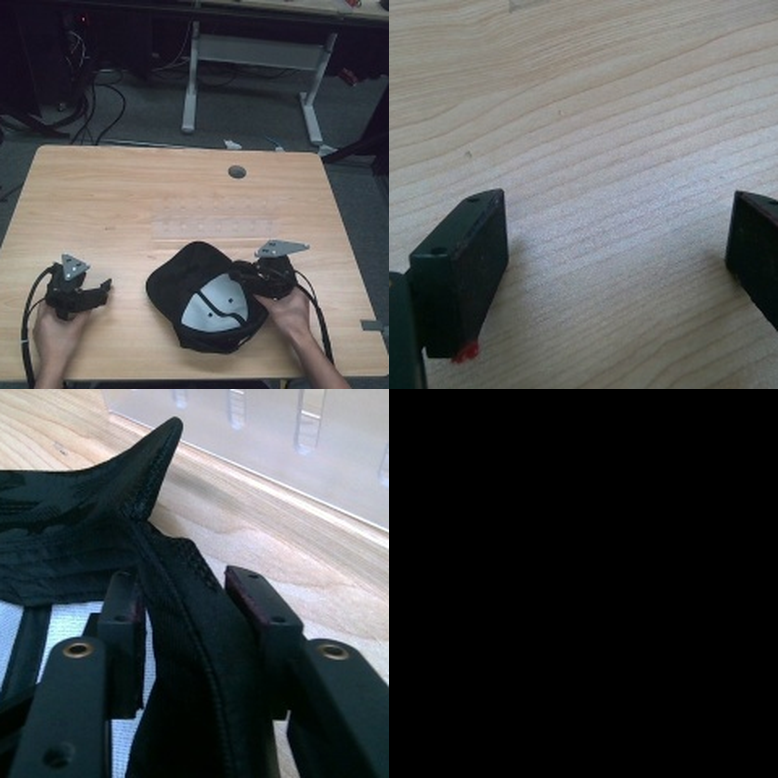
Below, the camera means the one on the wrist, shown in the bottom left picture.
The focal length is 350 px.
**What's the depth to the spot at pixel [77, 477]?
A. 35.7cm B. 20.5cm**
B

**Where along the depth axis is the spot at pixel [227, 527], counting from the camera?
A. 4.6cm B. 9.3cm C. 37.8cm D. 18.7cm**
D

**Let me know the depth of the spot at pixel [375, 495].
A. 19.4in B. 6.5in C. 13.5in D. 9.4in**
B

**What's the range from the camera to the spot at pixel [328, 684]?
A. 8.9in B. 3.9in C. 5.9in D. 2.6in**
D

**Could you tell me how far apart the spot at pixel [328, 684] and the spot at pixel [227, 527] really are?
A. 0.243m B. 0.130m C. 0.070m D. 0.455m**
B

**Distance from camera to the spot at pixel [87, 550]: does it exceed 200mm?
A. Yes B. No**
B

